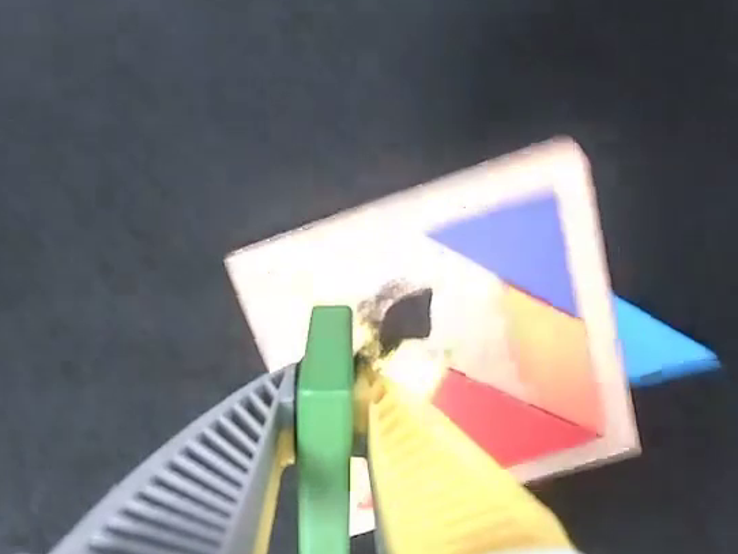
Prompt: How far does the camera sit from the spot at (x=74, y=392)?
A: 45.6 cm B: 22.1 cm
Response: B

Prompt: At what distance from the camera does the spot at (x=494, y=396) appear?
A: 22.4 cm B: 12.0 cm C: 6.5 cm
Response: A

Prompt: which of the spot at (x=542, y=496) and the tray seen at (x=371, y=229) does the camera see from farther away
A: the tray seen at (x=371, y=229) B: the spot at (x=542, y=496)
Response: B

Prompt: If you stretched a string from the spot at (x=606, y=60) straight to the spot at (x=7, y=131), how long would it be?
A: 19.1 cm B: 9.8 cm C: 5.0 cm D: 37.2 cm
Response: A

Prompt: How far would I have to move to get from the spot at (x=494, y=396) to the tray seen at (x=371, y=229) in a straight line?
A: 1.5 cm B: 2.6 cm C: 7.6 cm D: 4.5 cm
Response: C

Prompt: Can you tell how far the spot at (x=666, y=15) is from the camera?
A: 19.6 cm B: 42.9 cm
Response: A

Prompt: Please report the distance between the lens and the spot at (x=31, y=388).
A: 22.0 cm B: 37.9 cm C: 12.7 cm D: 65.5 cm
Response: A

